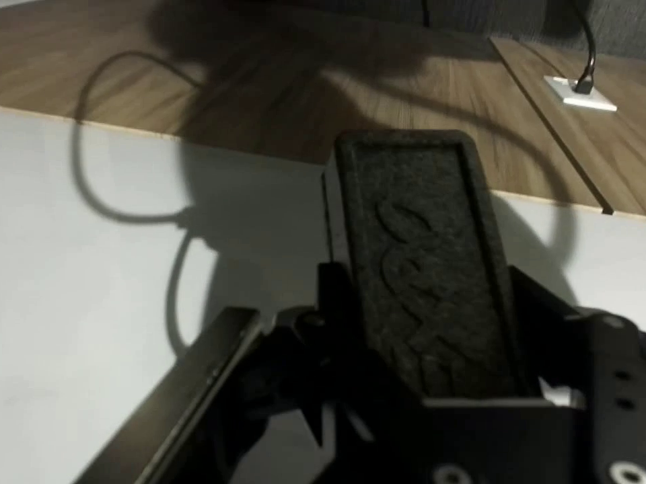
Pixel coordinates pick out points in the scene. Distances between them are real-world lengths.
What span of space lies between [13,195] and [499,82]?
2.447 ft

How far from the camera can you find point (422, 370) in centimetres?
13.2

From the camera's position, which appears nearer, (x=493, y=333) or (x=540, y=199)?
(x=493, y=333)

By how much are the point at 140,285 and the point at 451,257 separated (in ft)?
0.731

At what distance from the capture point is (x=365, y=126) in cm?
59.1

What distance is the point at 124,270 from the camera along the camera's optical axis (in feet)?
1.046

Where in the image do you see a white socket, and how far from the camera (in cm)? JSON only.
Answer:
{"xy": [581, 98], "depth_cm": 79.8}

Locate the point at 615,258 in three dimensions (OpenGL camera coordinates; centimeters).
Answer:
(24.3, -1.4, -40.5)

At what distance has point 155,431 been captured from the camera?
0.085 meters

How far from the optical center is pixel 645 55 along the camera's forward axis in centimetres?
117.7

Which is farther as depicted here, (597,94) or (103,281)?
(597,94)

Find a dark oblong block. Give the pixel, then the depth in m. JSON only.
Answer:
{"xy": [410, 195], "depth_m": 0.155}

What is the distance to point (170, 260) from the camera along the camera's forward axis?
334mm

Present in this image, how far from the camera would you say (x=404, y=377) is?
0.428ft

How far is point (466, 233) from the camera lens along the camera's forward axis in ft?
0.498

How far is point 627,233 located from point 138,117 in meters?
0.499

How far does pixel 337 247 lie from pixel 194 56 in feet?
2.282

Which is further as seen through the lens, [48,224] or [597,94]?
[597,94]

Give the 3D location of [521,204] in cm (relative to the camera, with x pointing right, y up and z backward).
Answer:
(18.9, 3.6, -46.7)
